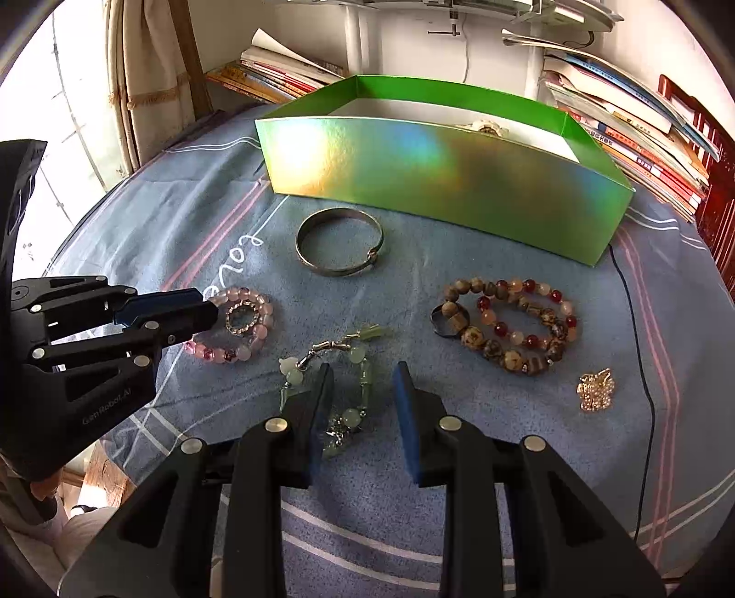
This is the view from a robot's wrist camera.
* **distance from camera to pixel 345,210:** 20.1 cm
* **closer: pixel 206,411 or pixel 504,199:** pixel 206,411
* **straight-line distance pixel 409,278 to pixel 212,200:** 21.2 cm
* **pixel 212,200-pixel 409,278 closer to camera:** pixel 409,278
